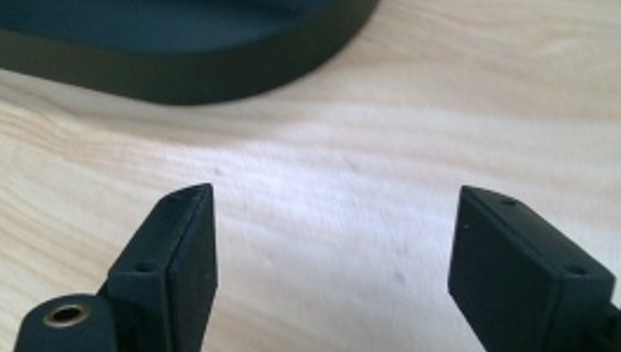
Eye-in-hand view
Q: Pixel [521, 261] or pixel [291, 149]: which one is nearer the camera?
A: Pixel [521, 261]
Q: What's the camera depth reading for pixel [59, 106]?
A: ~195 mm
Q: Is the camera more than 300 mm away from the tray at [183, 71]? (yes/no)
A: No
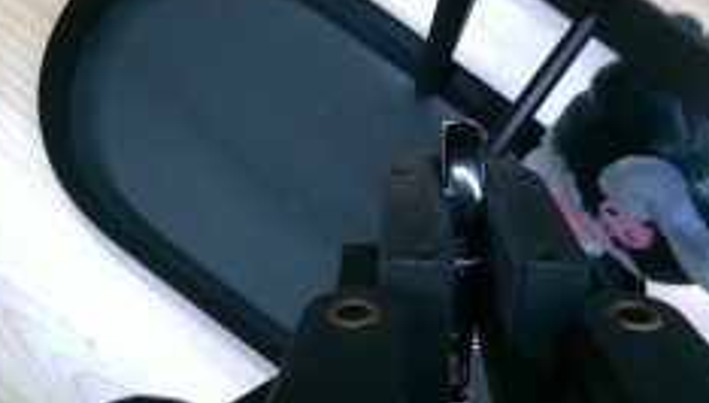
Q: The fuzzy dark keychain toy at [674, 201] or the black oval tray at [201, 113]: which one is nearer the camera?
A: The fuzzy dark keychain toy
Q: What's the camera depth reading for the peg rail at [674, 53]?
A: ~126 mm
Q: Is the camera more than 740 mm away from pixel [53, 228]? (yes/no)
A: No
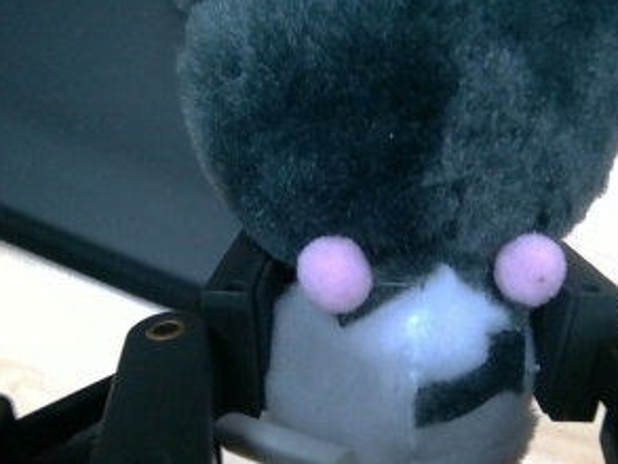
Q: The dark tray at [34, 108] or the toy at [403, 117]: which one is nearer the camera?
A: The toy
Q: What's the camera depth reading for pixel [408, 112]?
A: ~63 mm
Q: Is the camera more than 40 mm away from pixel [570, 152]? (yes/no)
A: Yes
